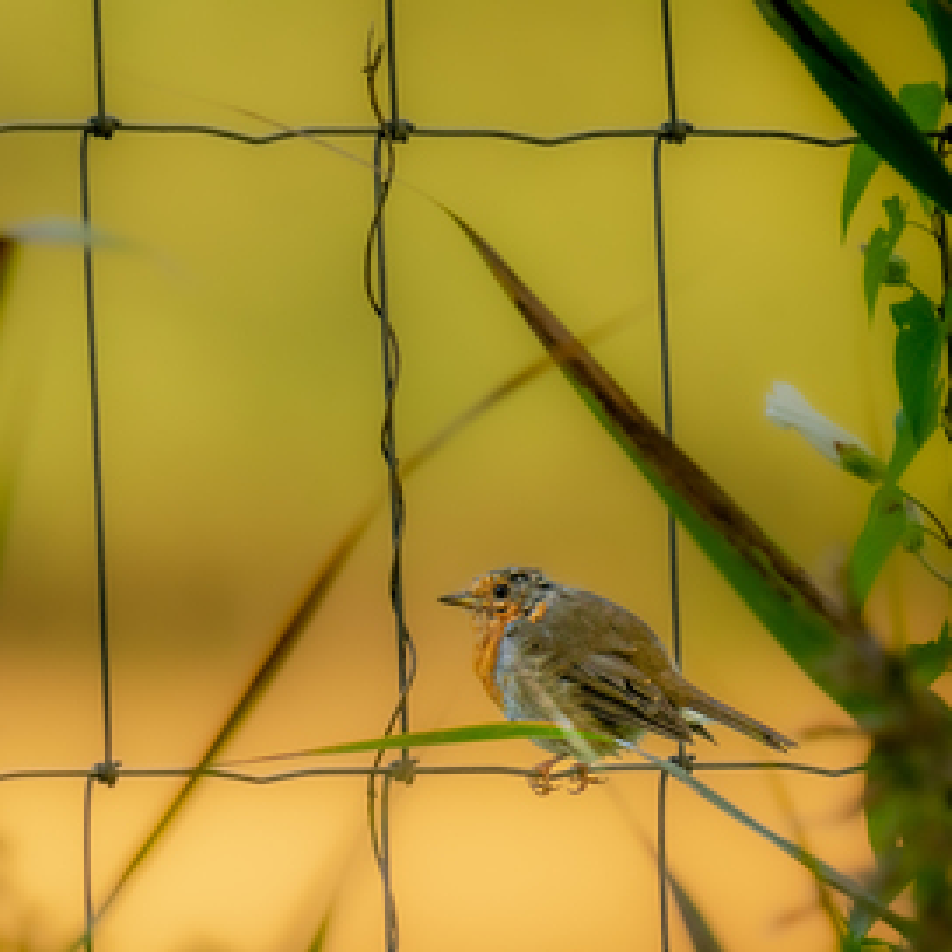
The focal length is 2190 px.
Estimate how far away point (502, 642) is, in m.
0.86
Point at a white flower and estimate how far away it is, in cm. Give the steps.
Pixel: (820, 432)
Edge pixels: (771, 393), (880, 477)
Apparent span = √((880 − 771)² + (477 − 393)²) = 138 px
Physical span ≈ 4.3 cm
Distance = focal length × physical span / apparent span = 2190 × 4.3 / 138 = 68.2 cm
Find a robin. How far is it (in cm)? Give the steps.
Pixel: (586, 670)
Edge pixels: (446, 596), (785, 747)
Apparent span = √((785 − 446)² + (747 − 596)²) = 371 px
Physical span ≈ 14.3 cm
Distance = focal length × physical span / apparent span = 2190 × 14.3 / 371 = 84.4 cm
